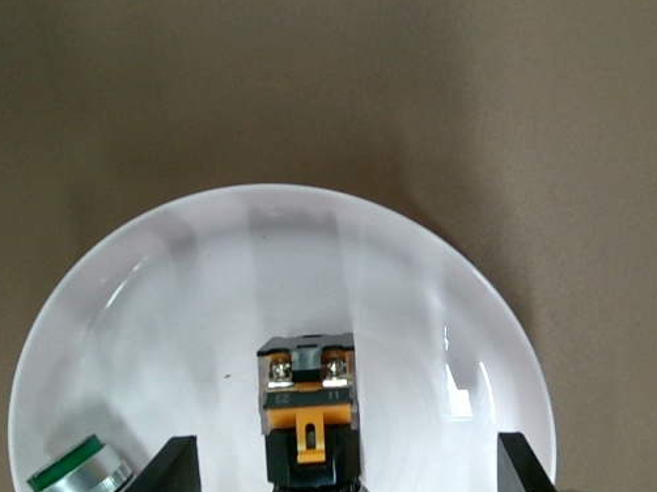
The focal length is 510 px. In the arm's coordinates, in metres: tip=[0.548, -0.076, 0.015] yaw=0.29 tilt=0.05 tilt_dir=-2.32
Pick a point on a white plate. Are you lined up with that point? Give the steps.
White plate: at (138, 357)
Spot straight below the gripper: (347, 442)
Offset right in the picture: about -0.077 m
Offset up in the picture: about 0.023 m
Picture right, in the arm's axes = (cos(yaw), sin(yaw)) = (cos(0.29), sin(0.29)) = (0.958, 0.286)
Picture up, in the arm's axes = (-sin(yaw), cos(yaw)) = (-0.286, 0.958)
Move = offset right * picture right + offset up * picture up = -0.077 * (0.958, 0.286) + 0.023 * (-0.286, 0.958) = (-0.080, 0.000) m
Target = tip + move = (0.548, -0.076) + (-0.080, 0.000) = (0.468, -0.076) m
Distance to move = sqrt((-0.080)^2 + 0.000^2) = 0.080 m
Lined up (within 0.02 m)? 0.080 >= 0.02, so no
